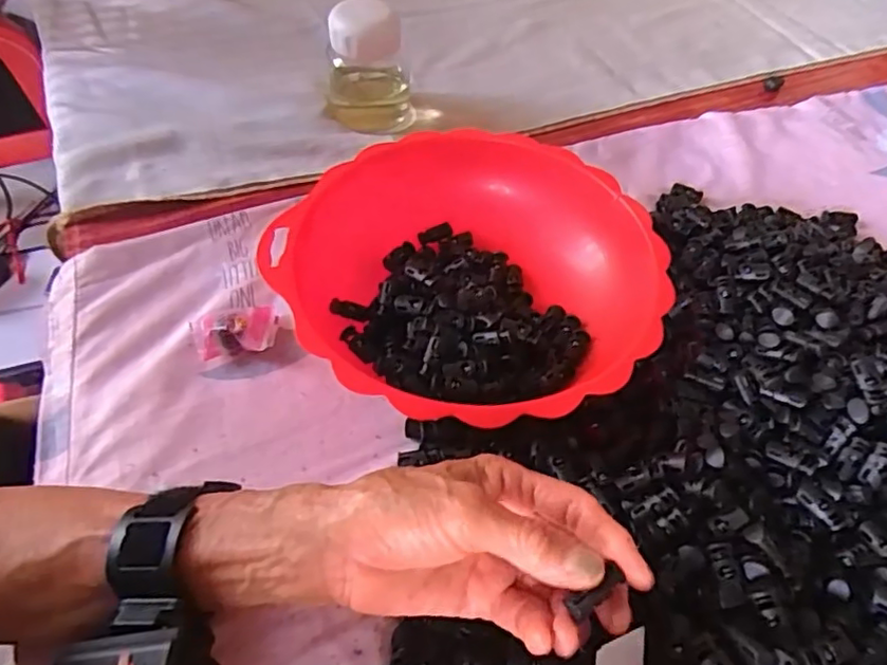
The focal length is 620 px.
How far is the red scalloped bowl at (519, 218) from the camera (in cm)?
42.2
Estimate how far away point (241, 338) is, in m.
0.410
